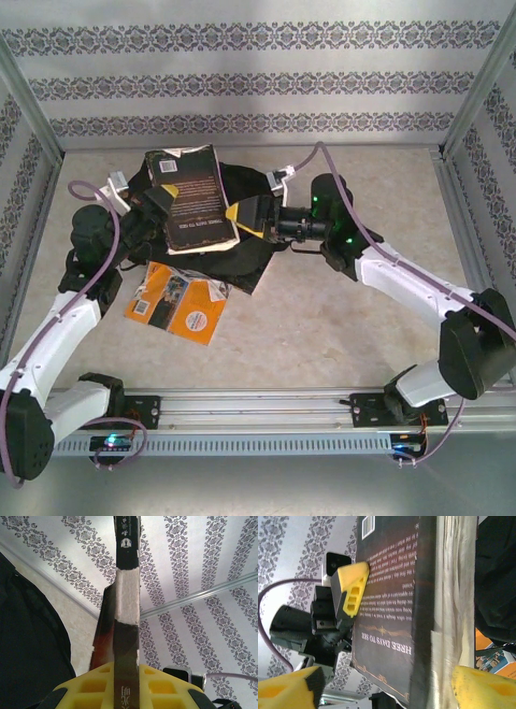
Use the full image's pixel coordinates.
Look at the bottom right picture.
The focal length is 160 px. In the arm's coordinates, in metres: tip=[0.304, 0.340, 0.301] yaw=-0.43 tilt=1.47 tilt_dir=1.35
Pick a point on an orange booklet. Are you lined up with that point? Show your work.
Orange booklet: at (495, 665)
Spot straight below the gripper: (434, 686)
Offset right in the picture ≈ -0.071 m, after correcting for the viewing angle (in raw pixels, the point is right of the landing spot)
Offset up in the picture ≈ 0.126 m
Picture right, in the arm's axes = (cos(yaw), sin(yaw)) = (cos(-0.43), sin(-0.43)) = (0.909, -0.417)
Picture up, in the arm's axes = (-sin(yaw), cos(yaw)) = (0.417, 0.909)
Move = offset right × picture right + offset up × picture up = -0.071 × (0.909, -0.417) + 0.126 × (0.417, 0.909) = (-0.012, 0.144) m
New position = tip + move = (0.304, 0.340) + (-0.012, 0.144) = (0.292, 0.484) m
Length of the move = √((-0.012)² + 0.144²) = 0.144 m
Lined up (within 0.02 m)? 0.144 ≥ 0.02, so no
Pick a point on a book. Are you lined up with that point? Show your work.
Book: at (395, 596)
Spot straight below the gripper: (434, 686)
Offset right in the picture ≈ 0.016 m, after correcting for the viewing angle (in raw pixels, the point is left of the landing spot)
Offset up in the picture ≈ 0.060 m
Picture right, in the arm's axes = (cos(yaw), sin(yaw)) = (cos(-0.43), sin(-0.43)) = (0.909, -0.417)
Picture up, in the arm's axes = (-sin(yaw), cos(yaw)) = (0.417, 0.909)
Move = offset right × picture right + offset up × picture up = 0.016 × (0.909, -0.417) + 0.060 × (0.417, 0.909) = (0.040, 0.048) m
New position = tip + move = (0.304, 0.340) + (0.040, 0.048) = (0.344, 0.388) m
Length of the move = √(0.040² + 0.048²) = 0.062 m
Lined up (within 0.02 m)? 0.062 ≥ 0.02, so no
